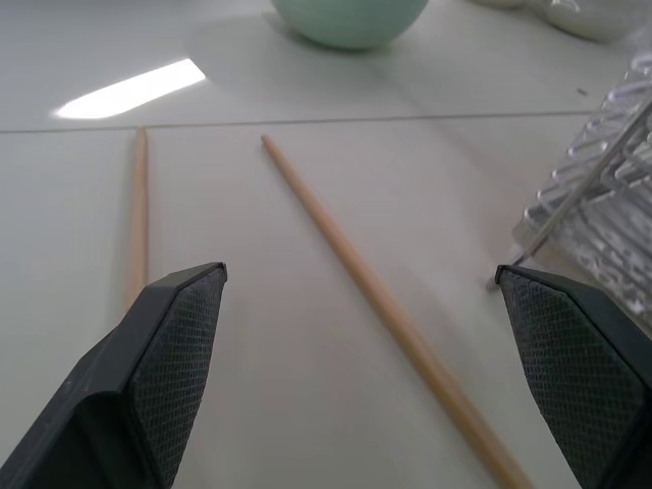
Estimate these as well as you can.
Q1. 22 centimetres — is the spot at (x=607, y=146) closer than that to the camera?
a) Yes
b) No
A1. a)

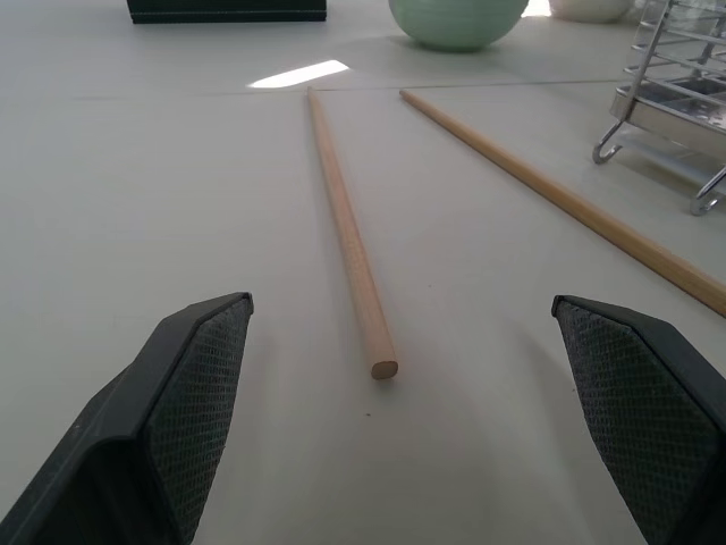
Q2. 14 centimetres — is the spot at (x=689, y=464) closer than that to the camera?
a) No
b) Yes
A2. b)

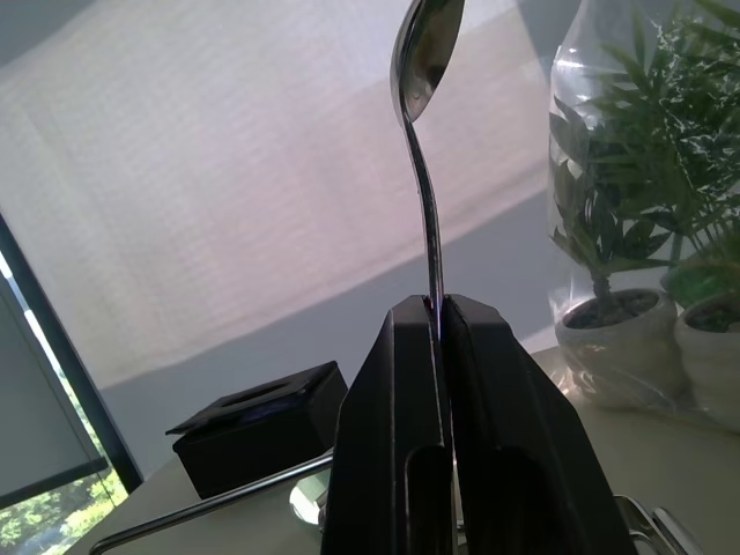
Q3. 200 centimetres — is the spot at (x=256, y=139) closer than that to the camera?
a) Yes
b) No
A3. a)

